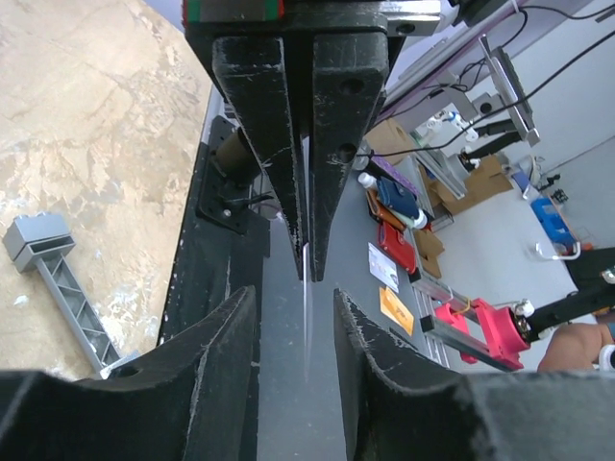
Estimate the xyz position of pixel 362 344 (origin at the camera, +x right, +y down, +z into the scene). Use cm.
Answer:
(1.2, 2.6, 8.8)

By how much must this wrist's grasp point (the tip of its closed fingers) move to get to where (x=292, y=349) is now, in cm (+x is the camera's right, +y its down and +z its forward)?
(-1.7, 11.3, 29.6)

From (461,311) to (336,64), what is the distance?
0.912m

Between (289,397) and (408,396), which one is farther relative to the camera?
(289,397)

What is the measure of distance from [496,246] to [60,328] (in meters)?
2.773

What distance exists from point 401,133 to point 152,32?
1.934 feet

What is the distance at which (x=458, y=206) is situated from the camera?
294.4 cm

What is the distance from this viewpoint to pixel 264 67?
0.110 metres

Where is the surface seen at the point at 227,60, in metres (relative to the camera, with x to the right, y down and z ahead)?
(-0.025, -0.051, 0.109)

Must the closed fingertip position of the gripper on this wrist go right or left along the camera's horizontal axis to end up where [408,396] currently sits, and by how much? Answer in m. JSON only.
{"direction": "right", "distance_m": 0.019}

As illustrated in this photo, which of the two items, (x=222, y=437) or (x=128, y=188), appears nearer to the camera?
(x=222, y=437)

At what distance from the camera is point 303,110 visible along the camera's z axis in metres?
0.137

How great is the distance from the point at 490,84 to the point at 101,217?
831mm

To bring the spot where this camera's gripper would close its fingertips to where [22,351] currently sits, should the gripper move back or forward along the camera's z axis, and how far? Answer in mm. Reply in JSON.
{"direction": "forward", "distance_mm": 110}

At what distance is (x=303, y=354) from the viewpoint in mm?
451

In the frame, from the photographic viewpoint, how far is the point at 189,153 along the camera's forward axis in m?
0.492

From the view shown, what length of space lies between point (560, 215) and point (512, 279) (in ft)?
1.969

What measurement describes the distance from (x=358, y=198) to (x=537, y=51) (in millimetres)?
2058

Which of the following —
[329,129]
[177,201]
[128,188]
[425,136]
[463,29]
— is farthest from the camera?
[425,136]

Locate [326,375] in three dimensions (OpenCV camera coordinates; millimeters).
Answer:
(16, 176, 464)

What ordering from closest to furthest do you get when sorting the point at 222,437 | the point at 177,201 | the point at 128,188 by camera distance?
the point at 222,437 < the point at 128,188 < the point at 177,201

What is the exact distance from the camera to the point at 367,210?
80.8cm

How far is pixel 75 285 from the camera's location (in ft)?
0.944

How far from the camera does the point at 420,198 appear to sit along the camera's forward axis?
3.675 feet

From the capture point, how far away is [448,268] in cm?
277.5

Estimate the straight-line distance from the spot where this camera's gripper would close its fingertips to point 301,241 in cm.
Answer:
3.3

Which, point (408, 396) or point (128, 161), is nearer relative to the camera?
point (408, 396)
